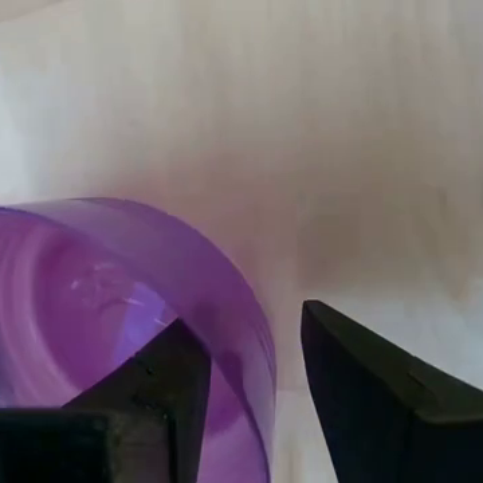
the purple bowl at 50,309 z-depth: 16.0 centimetres
TCP lateral offset to the purple bowl at 50,309: 7.1 centimetres left
